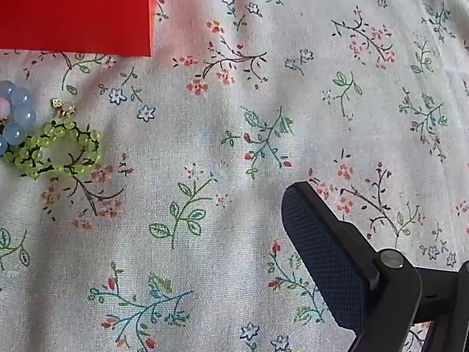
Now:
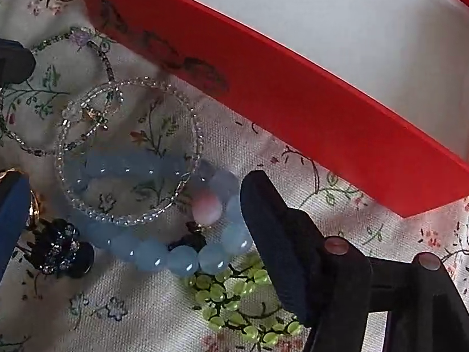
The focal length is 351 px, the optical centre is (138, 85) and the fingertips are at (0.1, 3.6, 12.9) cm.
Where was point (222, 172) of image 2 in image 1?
[3, 84]
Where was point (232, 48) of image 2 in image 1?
out of view
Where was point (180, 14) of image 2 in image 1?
out of view
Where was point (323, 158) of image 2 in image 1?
[67, 47]
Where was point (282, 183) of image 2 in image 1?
[42, 73]
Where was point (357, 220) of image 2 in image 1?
[111, 73]
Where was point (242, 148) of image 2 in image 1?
[11, 66]
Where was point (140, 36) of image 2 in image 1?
out of view
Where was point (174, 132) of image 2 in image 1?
out of view
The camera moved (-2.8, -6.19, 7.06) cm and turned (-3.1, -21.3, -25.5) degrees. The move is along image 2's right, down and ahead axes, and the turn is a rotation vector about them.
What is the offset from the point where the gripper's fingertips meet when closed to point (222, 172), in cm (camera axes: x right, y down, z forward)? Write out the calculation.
Match in image 1: (3, 84)
Lens distortion: small
Corrected for the turn = (3, 84) rotated by (3.1, 21.3, 25.5) degrees = (152, 39)
Disparity in y = 39 - 172 = -133 px
Pixels from centre = 39 - 85 = -46 px
Depth = (focal length * move down - pixels from centre * move ahead) / disparity = (351 * (-6.19) - (-46) * 7.06) / (-133) = (-2172.69 - (-324.76)) / (-133) = -1847.93 / (-133) = 13.9 cm
Right of the camera ≈ 3.4 cm
Down from the camera ≈ 3.6 cm
Offset = (right, down, depth) - fingertips = (3.4, 3.6, 13.9) - (0.1, 3.6, 12.9) = (3.3, 0.0, 1.0) cm
Between the fingers? maybe
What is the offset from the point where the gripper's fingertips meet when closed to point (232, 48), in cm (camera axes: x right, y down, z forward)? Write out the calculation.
Match in image 1: out of view, so can't triangulate
Depth by eye ≈ 11.0 cm
Right of the camera = (x - centre x) * depth / focal length = (232 - 138) * 11.0 / 351 = 2.9 cm
Down from the camera = (y - centre y) * depth / focal length = (48 - 85) * 11.0 / 351 = -1.2 cm
Offset = (right, down, depth) - fingertips = (2.9, -1.2, 11.0) - (0.1, 3.6, 12.9) = (2.8, -4.8, -1.9) cm
Between the fingers? no
